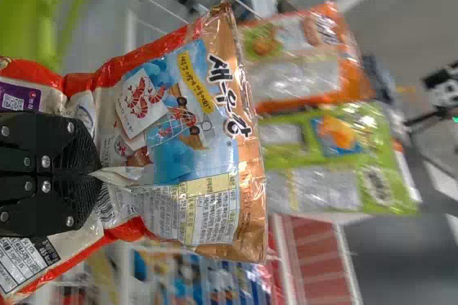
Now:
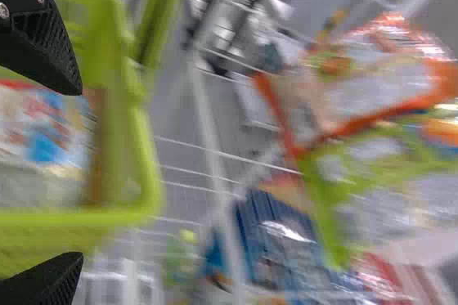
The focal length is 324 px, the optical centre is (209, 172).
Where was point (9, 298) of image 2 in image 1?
on the gripper
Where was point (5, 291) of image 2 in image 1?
on the gripper
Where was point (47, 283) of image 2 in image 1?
on the gripper
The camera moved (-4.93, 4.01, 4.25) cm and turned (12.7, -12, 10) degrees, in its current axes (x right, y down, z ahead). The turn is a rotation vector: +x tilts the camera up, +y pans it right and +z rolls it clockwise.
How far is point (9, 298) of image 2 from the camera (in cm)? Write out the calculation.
Same point in image 1: it moves with the camera, so can't triangulate
Estimated depth ≈ 10.1 cm
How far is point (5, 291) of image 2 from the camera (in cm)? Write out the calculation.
Same point in image 1: it moves with the camera, so can't triangulate
Estimated depth ≈ 10.6 cm
